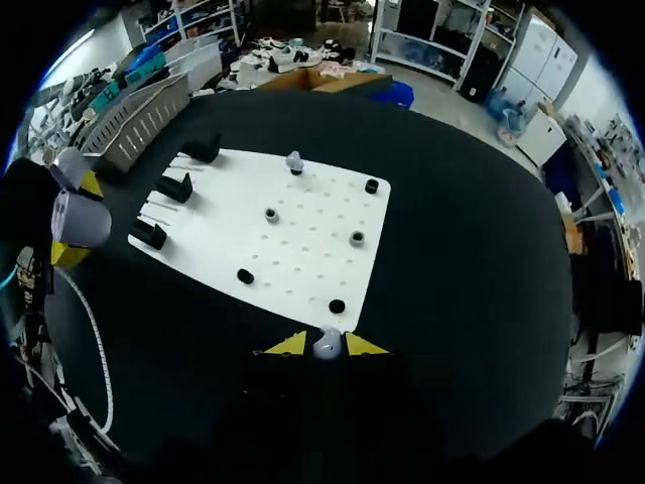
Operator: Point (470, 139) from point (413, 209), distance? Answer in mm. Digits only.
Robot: 218
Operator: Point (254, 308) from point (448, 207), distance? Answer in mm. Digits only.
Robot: 228
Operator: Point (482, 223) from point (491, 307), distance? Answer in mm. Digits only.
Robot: 100
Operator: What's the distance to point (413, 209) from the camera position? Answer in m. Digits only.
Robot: 0.207
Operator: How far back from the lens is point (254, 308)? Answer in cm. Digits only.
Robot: 17.4
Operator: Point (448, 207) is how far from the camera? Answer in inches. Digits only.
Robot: 8.3
